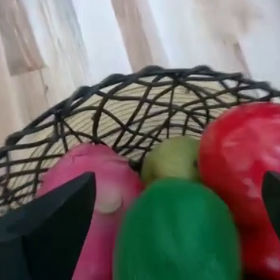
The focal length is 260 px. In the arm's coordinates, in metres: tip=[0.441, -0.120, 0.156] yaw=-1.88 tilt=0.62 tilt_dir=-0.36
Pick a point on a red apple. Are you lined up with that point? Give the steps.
Red apple: at (263, 154)
Where the gripper would land, going straight down: (175, 186)
Gap right in the picture ≈ 0.045 m
Gap up in the picture ≈ 0.016 m
Picture right, in the arm's axes = (cos(yaw), sin(yaw)) = (cos(-1.88), sin(-1.88)) = (-0.304, -0.953)
Picture up, in the arm's axes = (-sin(yaw), cos(yaw)) = (0.953, -0.304)
Move = gap right × picture right + gap up × picture up = 0.045 × (-0.304, -0.953) + 0.016 × (0.953, -0.304) = (0.002, -0.048) m
Goal = tip + move = (0.441, -0.120) + (0.002, -0.048) = (0.443, -0.168) m
Distance to move = √(0.002² + (-0.048)²) = 0.048 m
Lined up (within 0.02 m)? 0.048 ≥ 0.02, so no
